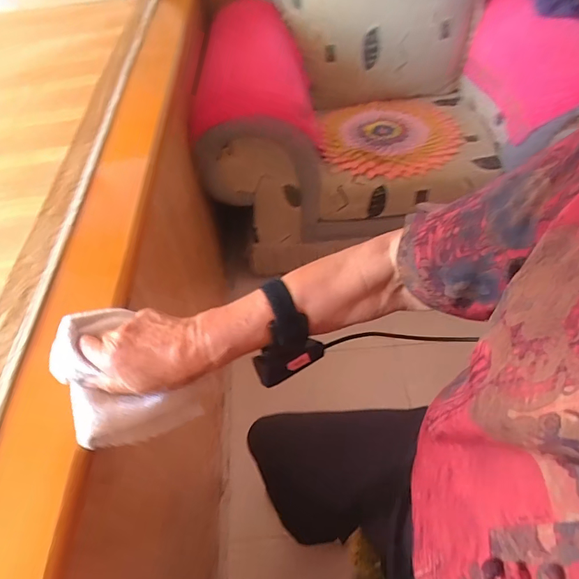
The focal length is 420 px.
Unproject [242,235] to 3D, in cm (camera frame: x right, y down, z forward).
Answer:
(-13.6, -15.2, 121.7)

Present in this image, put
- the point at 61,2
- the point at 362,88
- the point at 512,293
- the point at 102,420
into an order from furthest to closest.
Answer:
1. the point at 362,88
2. the point at 61,2
3. the point at 102,420
4. the point at 512,293

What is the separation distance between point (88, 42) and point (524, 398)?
105.7 centimetres

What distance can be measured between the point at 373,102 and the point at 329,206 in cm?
40.2

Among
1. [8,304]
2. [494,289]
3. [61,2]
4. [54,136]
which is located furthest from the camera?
[61,2]

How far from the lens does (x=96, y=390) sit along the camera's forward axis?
375 mm

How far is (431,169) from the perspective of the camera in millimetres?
1113

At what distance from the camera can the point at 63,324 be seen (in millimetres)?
390

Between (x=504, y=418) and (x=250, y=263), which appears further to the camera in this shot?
(x=250, y=263)

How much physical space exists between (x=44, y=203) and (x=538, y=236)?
58.0 centimetres

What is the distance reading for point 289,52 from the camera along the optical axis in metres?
1.200

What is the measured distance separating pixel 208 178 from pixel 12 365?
77.3 cm

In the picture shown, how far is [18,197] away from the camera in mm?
587

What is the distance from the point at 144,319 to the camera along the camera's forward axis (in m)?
0.382

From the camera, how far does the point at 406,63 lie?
1223mm

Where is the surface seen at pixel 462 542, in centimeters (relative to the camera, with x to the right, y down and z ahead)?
(10.7, 15.7, 25.4)

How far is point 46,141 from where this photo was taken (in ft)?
2.301

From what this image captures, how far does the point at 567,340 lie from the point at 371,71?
124.4 cm

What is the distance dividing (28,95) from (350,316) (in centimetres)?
80.3

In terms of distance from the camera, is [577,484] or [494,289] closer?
[577,484]

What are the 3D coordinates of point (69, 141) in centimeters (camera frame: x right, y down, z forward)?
(-34.9, -23.3, 67.7)

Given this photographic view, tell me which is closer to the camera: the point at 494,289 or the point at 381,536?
the point at 494,289

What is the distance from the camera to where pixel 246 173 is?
3.509 ft
